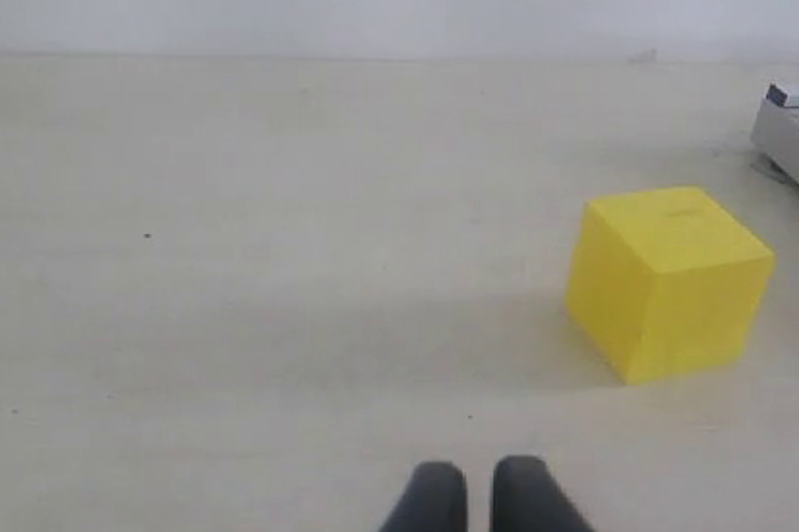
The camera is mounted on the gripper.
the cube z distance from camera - 37.4 centimetres
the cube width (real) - 9.1 centimetres
